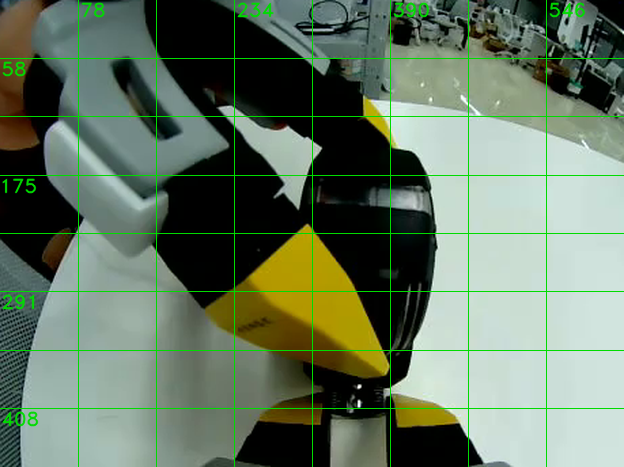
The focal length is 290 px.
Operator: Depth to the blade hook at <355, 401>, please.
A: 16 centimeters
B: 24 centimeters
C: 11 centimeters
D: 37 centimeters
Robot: C
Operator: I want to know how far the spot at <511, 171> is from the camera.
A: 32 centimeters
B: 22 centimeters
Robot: B
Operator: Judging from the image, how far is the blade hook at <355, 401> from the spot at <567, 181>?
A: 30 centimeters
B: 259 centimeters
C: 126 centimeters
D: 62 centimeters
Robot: A
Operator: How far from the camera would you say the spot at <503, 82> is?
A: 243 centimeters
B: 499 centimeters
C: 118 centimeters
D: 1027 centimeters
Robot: A
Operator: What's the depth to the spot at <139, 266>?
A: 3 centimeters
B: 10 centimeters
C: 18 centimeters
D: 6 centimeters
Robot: C
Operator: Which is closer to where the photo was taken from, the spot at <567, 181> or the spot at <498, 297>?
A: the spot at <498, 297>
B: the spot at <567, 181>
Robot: A
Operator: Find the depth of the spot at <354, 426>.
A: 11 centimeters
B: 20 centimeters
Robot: A
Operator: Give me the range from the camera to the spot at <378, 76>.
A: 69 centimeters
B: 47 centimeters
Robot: A
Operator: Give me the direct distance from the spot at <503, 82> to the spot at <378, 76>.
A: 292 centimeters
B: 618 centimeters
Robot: A
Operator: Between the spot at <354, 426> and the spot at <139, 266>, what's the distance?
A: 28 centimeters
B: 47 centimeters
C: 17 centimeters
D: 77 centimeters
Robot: C
